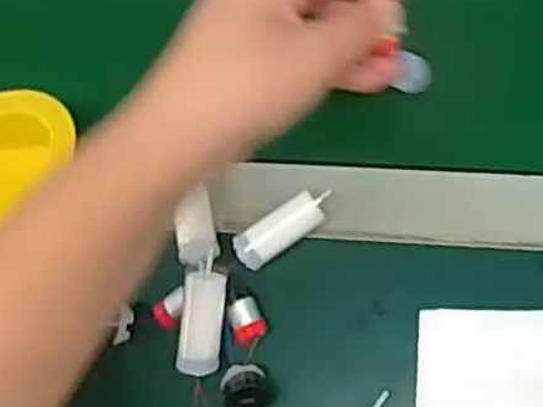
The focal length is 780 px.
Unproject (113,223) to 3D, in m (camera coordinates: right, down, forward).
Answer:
(-0.061, 0.007, 0.329)

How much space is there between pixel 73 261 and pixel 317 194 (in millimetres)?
146

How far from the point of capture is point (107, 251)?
0.332 meters

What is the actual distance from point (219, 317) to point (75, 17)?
1.042 ft

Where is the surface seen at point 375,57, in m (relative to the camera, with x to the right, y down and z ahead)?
(0.053, -0.075, 0.396)

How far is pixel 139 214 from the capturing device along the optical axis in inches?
13.25

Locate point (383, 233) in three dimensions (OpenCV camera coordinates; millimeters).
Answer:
(62, 17, 429)

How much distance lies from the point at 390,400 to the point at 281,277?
0.086 meters

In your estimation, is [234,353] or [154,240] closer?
[154,240]

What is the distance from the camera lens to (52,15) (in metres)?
0.620

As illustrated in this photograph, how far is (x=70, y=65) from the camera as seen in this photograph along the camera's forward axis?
0.639 metres

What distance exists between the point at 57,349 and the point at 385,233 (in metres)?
0.175

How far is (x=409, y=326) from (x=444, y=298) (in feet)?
0.076

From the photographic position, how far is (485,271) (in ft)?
1.323

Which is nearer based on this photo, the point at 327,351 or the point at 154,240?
the point at 154,240

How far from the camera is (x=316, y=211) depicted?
424mm

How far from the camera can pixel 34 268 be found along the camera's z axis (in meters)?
0.316

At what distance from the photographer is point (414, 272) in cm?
41.4

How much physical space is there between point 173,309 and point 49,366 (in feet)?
0.312

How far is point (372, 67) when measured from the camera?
0.398 meters

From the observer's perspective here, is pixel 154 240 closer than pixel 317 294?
Yes
